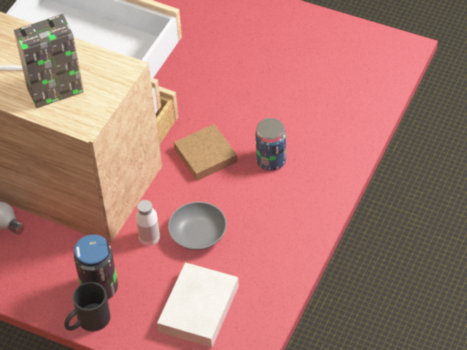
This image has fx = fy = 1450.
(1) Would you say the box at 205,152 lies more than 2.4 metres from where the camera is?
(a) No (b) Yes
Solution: (b)
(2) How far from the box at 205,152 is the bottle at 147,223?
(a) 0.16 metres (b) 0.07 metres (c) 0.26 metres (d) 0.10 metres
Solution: (c)
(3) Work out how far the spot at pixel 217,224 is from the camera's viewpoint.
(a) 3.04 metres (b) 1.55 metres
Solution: (a)
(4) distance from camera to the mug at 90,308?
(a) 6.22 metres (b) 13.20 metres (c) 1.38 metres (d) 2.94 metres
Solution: (d)
